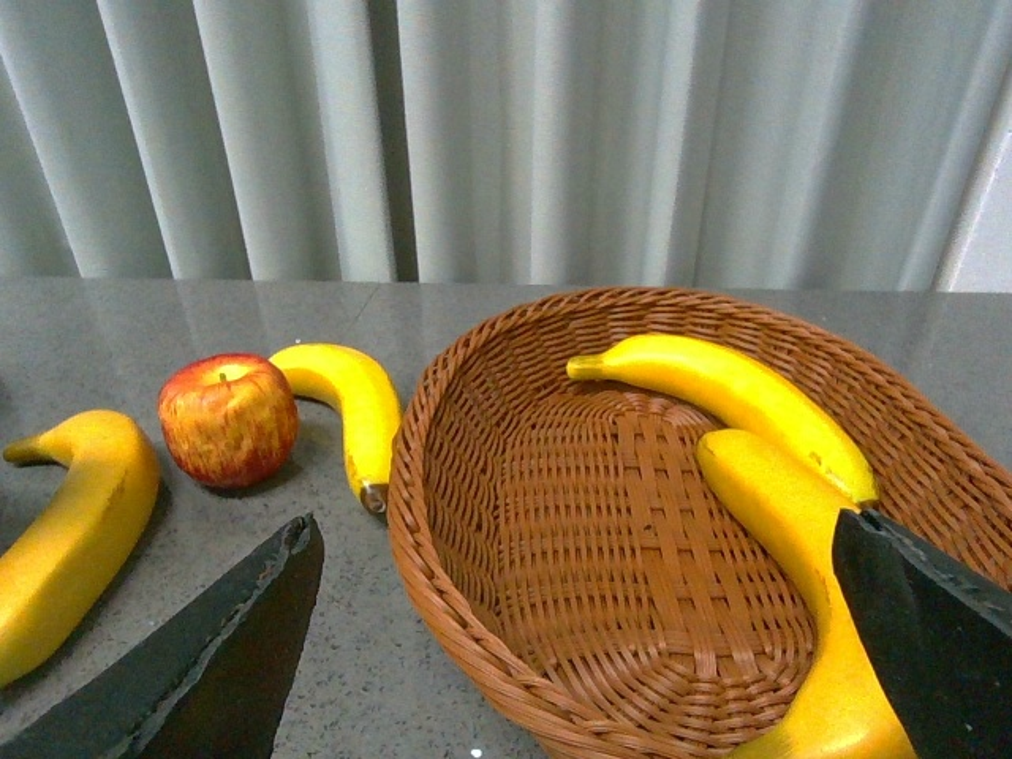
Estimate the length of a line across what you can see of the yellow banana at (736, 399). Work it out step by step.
Physical size ~ 15.8 cm
Edge pixels: (613, 346), (862, 455)
Apparent size = sqrt((862 - 613)**2 + (455 - 346)**2) = 272 px
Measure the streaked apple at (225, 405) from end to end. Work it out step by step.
Physical size ~ 7.6 cm
Edge pixels: (213, 355), (246, 486)
Apparent size = sqrt((246 - 213)**2 + (486 - 355)**2) = 135 px
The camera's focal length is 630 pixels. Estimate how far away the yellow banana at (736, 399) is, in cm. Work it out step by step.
Distance = focal length * physical size / apparent size = 630 * 15.8 / 272 = 36.6 cm
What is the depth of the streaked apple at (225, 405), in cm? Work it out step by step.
Distance = focal length * physical size / apparent size = 630 * 7.6 / 135 = 35.5 cm
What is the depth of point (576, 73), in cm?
55.0
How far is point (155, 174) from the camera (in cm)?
59.8
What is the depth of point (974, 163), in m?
0.564
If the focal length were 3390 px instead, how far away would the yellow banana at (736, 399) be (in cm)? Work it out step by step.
Distance = focal length * physical size / apparent size = 3390 * 15.8 / 272 = 196.9 cm
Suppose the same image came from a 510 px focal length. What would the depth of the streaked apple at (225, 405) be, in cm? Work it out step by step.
Distance = focal length * physical size / apparent size = 510 * 7.6 / 135 = 28.7 cm
